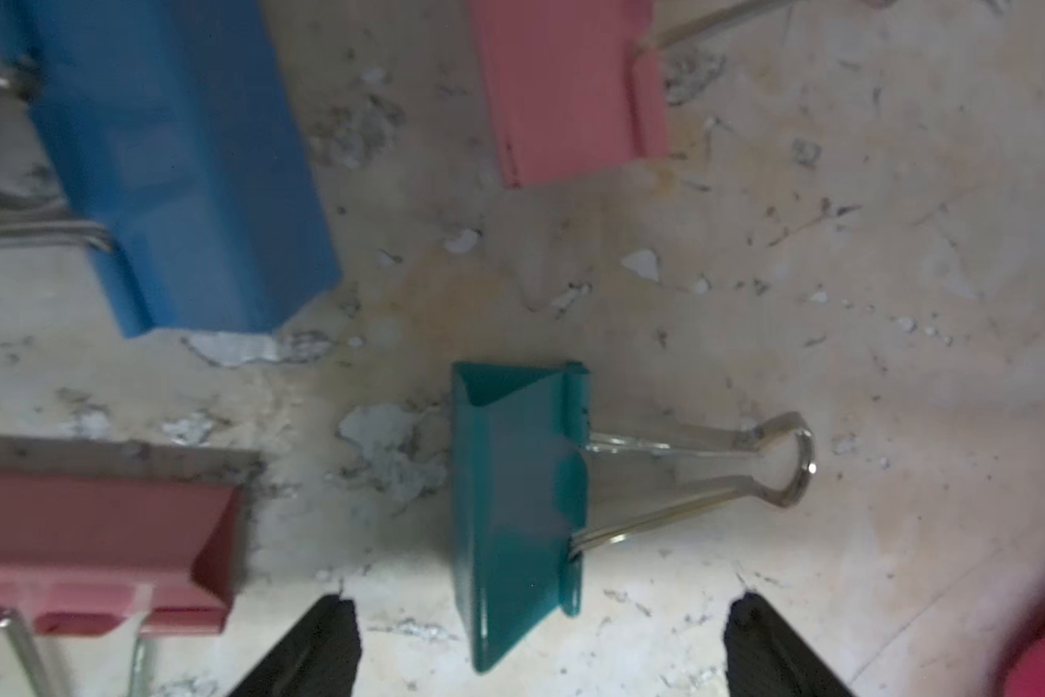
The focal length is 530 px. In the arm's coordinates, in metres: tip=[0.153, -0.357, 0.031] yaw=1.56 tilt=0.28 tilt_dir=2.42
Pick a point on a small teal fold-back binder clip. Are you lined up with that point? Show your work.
Small teal fold-back binder clip: at (524, 437)
Spot straight below the gripper: (544, 585)
Gap right in the image ≈ -0.003 m
Gap up in the image ≈ 0.030 m
Image right, in the arm's axes = (cos(yaw), sin(yaw)) = (cos(1.56), sin(1.56)) = (0.011, 1.000)
Image up, in the arm's axes = (-sin(yaw), cos(yaw)) = (-1.000, 0.011)
Move = gap right * image right + gap up * image up = -0.003 * (0.011, 1.000) + 0.030 * (-1.000, 0.011) = (-0.030, -0.003) m
Goal = tip + move = (0.153, -0.357) + (-0.030, -0.003) = (0.123, -0.360) m
Length of the move = sqrt((-0.030)^2 + (-0.003)^2) = 0.030 m
Lined up (within 0.02 m)? 0.030 >= 0.02, so no
